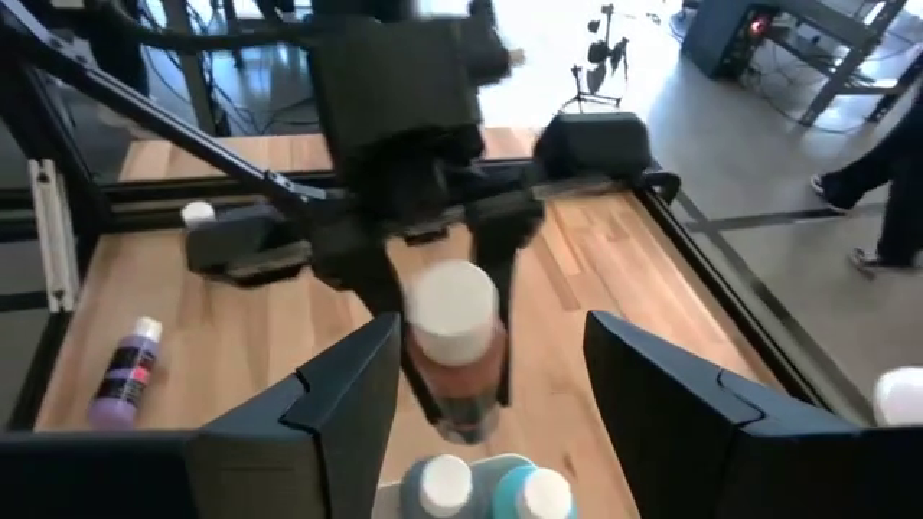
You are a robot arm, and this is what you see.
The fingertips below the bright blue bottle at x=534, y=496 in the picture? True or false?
false

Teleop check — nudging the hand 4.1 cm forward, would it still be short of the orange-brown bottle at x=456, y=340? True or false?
false

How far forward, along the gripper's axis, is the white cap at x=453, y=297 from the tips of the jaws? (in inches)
1.3 in

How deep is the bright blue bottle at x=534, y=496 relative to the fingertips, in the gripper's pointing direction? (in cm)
9.4 cm

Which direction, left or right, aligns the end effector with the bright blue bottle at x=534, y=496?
right

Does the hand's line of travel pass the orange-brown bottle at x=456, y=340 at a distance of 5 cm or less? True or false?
true

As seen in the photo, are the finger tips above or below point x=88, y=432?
above

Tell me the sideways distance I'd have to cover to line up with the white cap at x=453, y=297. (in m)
left: 0.012 m

